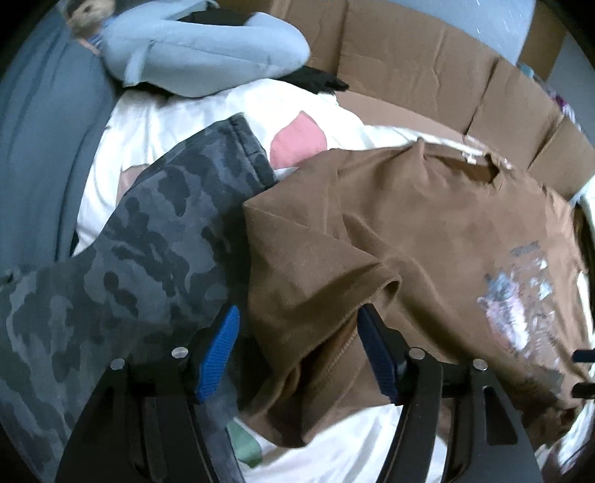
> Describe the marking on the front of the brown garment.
a worn, multicoloured print
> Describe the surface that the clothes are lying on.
The clothes are lying on a white fabric sheet with coloured patches.
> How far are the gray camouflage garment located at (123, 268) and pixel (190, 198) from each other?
95 mm.
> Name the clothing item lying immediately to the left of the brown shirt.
the dark camouflage garment
